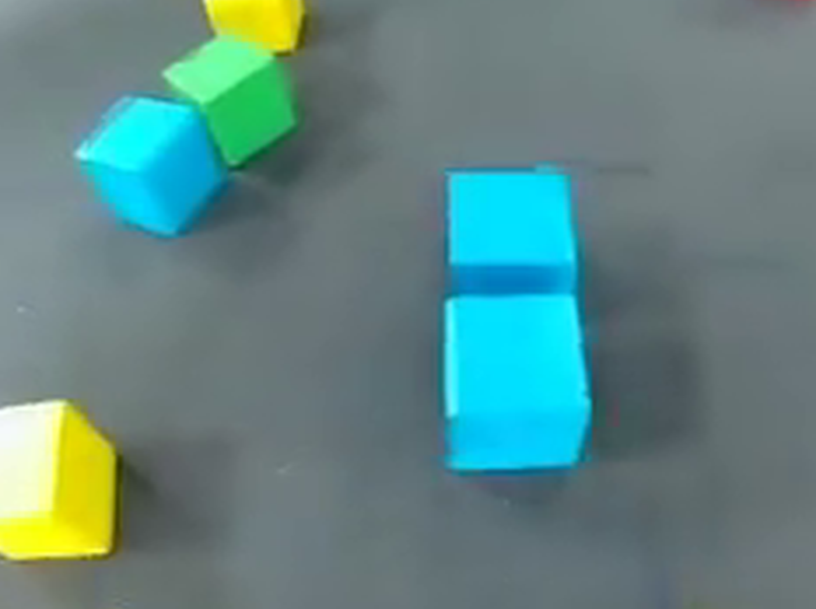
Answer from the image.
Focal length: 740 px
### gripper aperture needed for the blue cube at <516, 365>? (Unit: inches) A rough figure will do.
1 in

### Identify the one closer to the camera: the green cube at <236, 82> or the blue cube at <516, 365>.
the blue cube

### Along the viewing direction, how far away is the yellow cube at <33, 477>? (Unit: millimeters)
150 mm

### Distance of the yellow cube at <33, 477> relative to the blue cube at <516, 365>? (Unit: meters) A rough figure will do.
0.11 m

